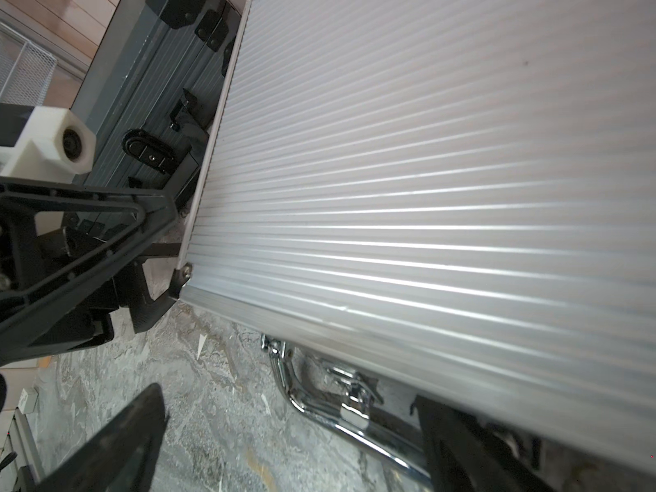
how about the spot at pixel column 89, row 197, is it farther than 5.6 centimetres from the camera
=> Yes.
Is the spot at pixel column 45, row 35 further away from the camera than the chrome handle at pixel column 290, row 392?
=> Yes.
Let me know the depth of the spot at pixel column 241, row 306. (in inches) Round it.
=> 5 inches.
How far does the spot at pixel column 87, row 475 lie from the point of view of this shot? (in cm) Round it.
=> 5 centimetres.
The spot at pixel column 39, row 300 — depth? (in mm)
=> 91 millimetres.
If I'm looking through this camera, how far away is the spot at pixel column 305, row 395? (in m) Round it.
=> 0.15 metres.
